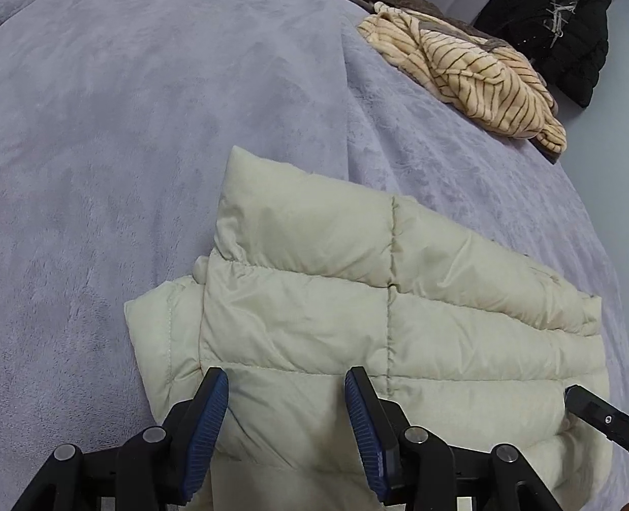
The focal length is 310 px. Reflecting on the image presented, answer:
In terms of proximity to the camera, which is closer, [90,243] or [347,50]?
[90,243]

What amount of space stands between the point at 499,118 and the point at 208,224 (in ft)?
1.759

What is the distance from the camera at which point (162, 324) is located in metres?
0.126

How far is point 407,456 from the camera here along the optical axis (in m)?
0.068

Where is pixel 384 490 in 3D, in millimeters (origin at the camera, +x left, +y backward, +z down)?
(-19, -60, 57)

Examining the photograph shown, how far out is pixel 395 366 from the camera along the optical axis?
0.131 metres

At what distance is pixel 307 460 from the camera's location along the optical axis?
0.104m

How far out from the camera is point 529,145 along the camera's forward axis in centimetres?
57.0

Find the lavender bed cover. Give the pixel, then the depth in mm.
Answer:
(81, 176), 163 mm

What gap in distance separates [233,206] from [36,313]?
0.416 feet

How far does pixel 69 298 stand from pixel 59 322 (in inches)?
0.58

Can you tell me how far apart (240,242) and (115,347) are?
0.289 feet

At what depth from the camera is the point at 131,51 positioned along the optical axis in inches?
9.02

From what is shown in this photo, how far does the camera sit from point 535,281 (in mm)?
182

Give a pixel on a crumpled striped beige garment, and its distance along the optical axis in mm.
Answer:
[467, 74], 416 mm

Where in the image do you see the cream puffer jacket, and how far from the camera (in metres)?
(335, 313), 0.134 metres

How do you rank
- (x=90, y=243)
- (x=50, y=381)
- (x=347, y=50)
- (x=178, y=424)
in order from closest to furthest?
(x=178, y=424), (x=50, y=381), (x=90, y=243), (x=347, y=50)

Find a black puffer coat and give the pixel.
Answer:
(559,33)

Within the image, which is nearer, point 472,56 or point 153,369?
point 153,369

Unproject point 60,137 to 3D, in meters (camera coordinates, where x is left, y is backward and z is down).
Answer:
(0.189, -0.168, -0.099)

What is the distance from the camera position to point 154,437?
0.212 feet
